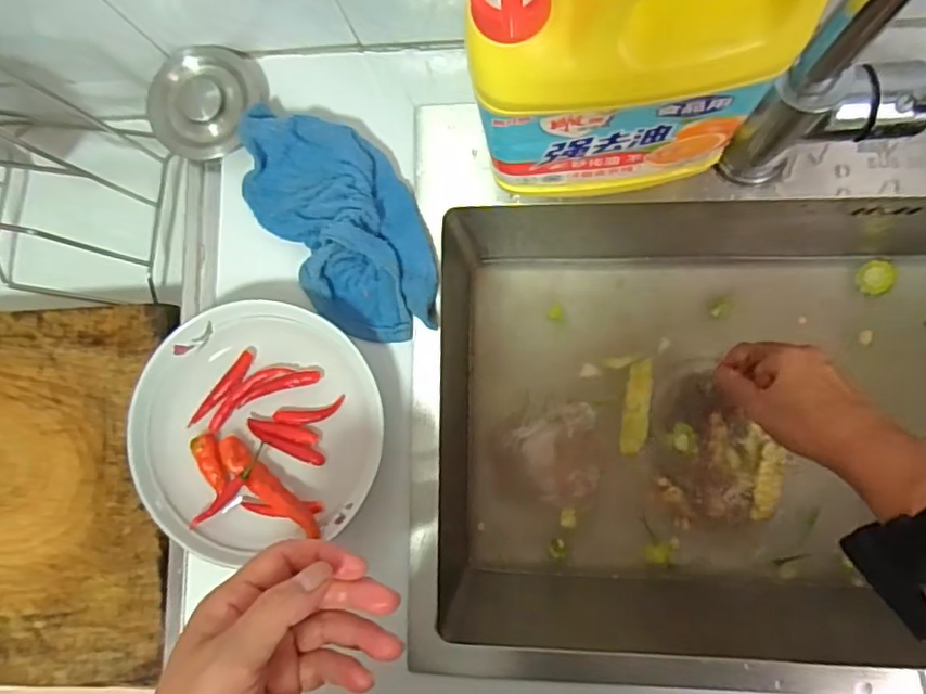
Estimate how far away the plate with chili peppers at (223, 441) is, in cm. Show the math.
Opposite edges: (238, 300), (238, 567)
Real span: about 18.4 cm
Span in pixels = 567 - 300 = 267 px
Focal length: about 650 px
Distance = focal length * real span / span in pixels = 650 * 18.4 / 267 = 44.8 cm
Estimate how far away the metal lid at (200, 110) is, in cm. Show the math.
Opposite edges: (146, 96), (268, 96)
Real span: about 9.0 cm
Span in pixels = 268 - 146 = 122 px
Distance = focal length * real span / span in pixels = 650 * 9.0 / 122 = 48.0 cm
